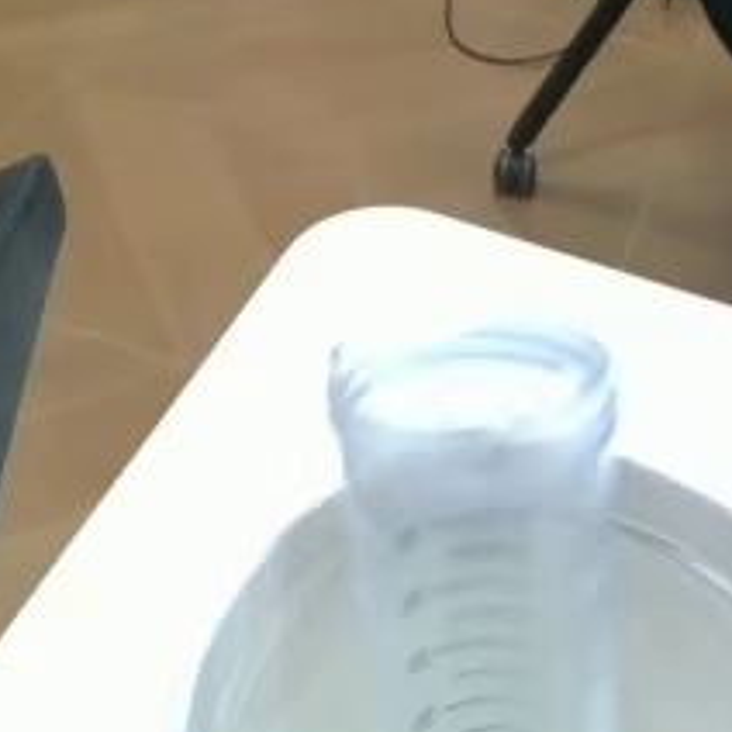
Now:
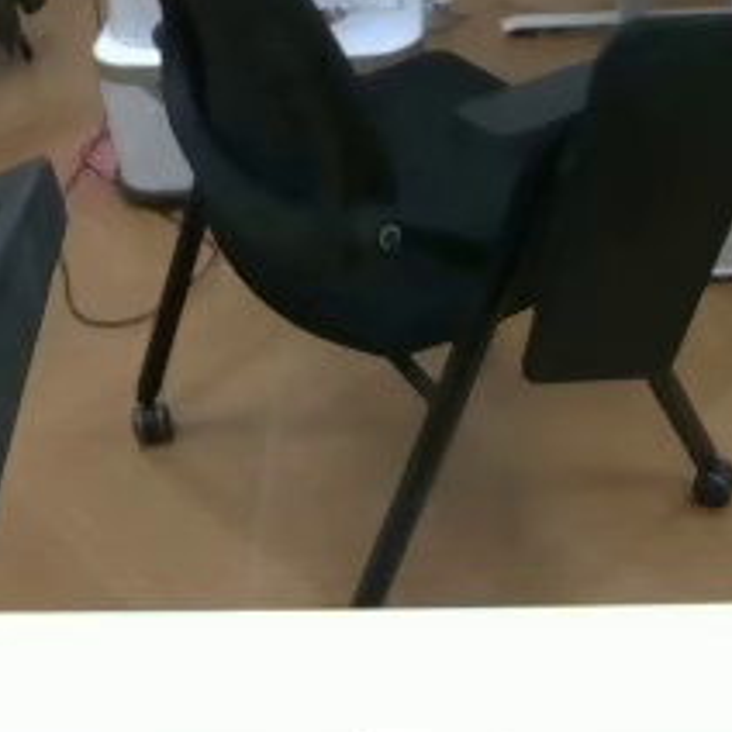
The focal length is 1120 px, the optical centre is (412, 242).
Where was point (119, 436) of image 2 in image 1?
[477, 175]
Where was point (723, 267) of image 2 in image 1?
out of view
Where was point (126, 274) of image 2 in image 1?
[516, 16]
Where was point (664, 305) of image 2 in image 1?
out of view
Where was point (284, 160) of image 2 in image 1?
out of view
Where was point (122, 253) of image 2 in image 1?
out of view
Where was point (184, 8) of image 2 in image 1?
out of view
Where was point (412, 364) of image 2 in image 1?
out of view
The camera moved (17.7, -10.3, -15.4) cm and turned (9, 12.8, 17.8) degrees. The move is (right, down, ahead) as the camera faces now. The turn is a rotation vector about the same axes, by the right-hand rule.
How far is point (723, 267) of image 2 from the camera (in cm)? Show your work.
Same point in image 1: out of view, so can't triangulate
Depth by eye ≈ 172.9 cm
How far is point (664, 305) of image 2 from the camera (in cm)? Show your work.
Same point in image 1: out of view, so can't triangulate
Depth by eye ≈ 100.1 cm
